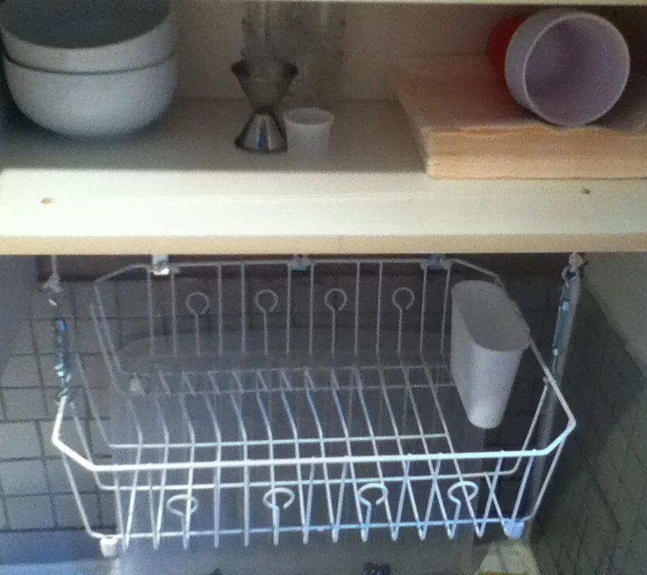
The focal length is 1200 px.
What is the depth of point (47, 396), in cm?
125.1
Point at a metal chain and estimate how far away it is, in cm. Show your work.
Position in the image: (60, 332)
Edges: (52, 256), (70, 399)
Span in the image = sqrt((70 - 52)**2 + (399 - 256)**2) = 144 px
True span ~ 13.6 cm
Depth = focal length * true span / span in the image = 1200 * 13.6 / 144 = 113.3 cm
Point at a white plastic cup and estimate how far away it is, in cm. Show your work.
Position in the image: (484, 348)
Edges: (483, 281), (487, 428)
Span in the image = sqrt((487 - 483)**2 + (428 - 281)**2) = 147 px
True span ~ 13.5 cm
Depth = focal length * true span / span in the image = 1200 * 13.5 / 147 = 110.2 cm
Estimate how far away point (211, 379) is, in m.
1.195
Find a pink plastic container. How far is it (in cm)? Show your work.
Position in the image: (567, 65)
Edges: (505, 60), (627, 72)
Span in the image = sqrt((627 - 505)**2 + (72 - 60)**2) = 123 px
True span ~ 10.4 cm
Depth = focal length * true span / span in the image = 1200 * 10.4 / 123 = 101.5 cm
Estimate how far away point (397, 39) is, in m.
1.109
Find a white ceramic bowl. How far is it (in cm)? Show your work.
Position in the image: (93, 98)
Edges: (14, 98), (172, 97)
Span in the image = sqrt((172 - 14)**2 + (98 - 97)**2) = 158 px
True span ~ 13.0 cm
Depth = focal length * true span / span in the image = 1200 * 13.0 / 158 = 98.7 cm
